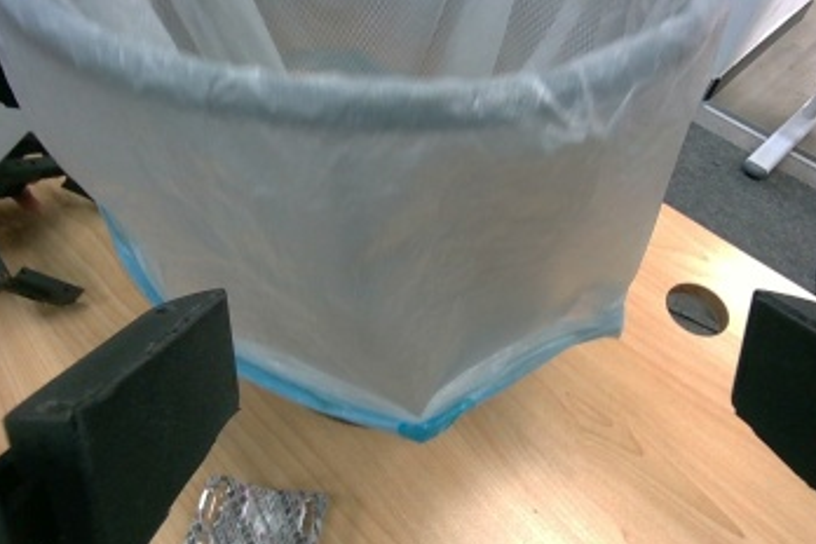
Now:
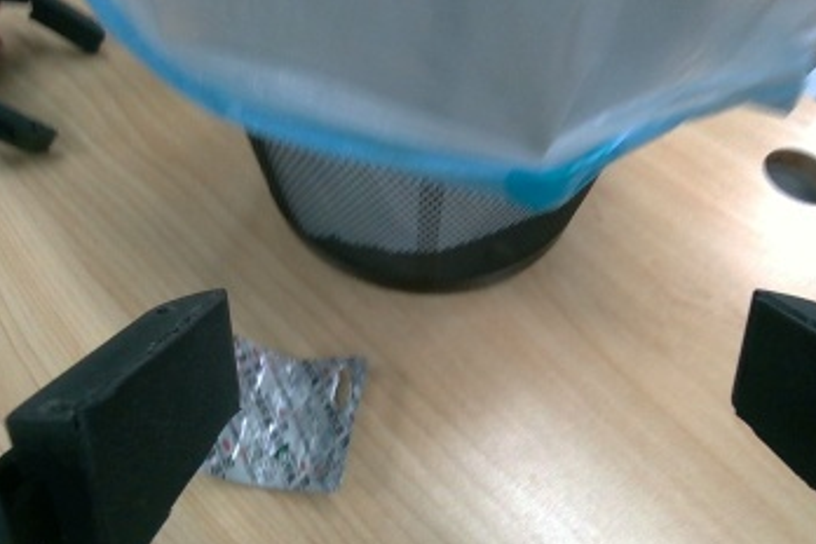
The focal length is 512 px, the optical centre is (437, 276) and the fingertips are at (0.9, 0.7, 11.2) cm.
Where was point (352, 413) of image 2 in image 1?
[314, 542]
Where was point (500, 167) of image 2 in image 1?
[394, 421]
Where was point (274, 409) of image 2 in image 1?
[256, 534]
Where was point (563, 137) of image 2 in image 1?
[437, 394]
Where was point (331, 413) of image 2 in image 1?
[299, 541]
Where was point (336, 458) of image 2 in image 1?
out of view
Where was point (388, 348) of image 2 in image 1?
[347, 476]
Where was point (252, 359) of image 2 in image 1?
[238, 494]
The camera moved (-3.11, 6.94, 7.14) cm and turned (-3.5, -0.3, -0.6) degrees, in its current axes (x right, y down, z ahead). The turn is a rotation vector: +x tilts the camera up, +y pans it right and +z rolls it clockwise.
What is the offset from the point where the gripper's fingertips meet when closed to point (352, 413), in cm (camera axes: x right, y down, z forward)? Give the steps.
In image 1: (314, 542)
Lens distortion: small
With the camera's turn undone = (314, 542) rotated by (3.5, 0.3, 0.6) degrees = (318, 502)
Disparity in y = 502 - 413 = 89 px
Pixels from centre = 502 - 276 = 226 px
Depth = (focal length * move down - pixels from centre * move ahead) / disparity = (512 * 6.94 - 226 * 7.14) / 89 = (3553.28 - 1613.64) / 89 = 1939.64 / 89 = 21.8 cm
Right of the camera = (x - centre x) * depth / focal length = (352 - 437) * 21.8 / 512 = -3.6 cm
Down from the camera = (y - centre y) * depth / focal length = (413 - 276) * 21.8 / 512 = 5.8 cm
Offset = (right, down, depth) - fingertips = (-3.6, 5.8, 21.8) - (0.9, 0.7, 11.2) = (-4.5, 5.1, 10.6) cm
Would closing now pinch that exact spot? no
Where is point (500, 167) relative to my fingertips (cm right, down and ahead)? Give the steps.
In image 1: (394, 421)
Lens distortion: small
With the camera's turn undone = (394, 421) rotated by (3.5, 0.3, 0.6) degrees = (396, 387)
Disparity in y = 387 - 167 = 220 px
Pixels from centre = 387 - 276 = 111 px
Depth = (focal length * move down - pixels from centre * move ahead) / disparity = (512 * 6.94 - 111 * 7.14) / 220 = (3553.28 - 792.54) / 220 = 2760.74 / 220 = 12.5 cm
Right of the camera = (x - centre x) * depth / focal length = (500 - 437) * 12.5 / 512 = 1.5 cm
Down from the camera = (y - centre y) * depth / focal length = (167 - 276) * 12.5 / 512 = -2.7 cm
Offset = (right, down, depth) - fingertips = (1.5, -2.7, 12.5) - (0.9, 0.7, 11.2) = (0.6, -3.4, 1.3) cm
Would closing now pinch that exact spot? no
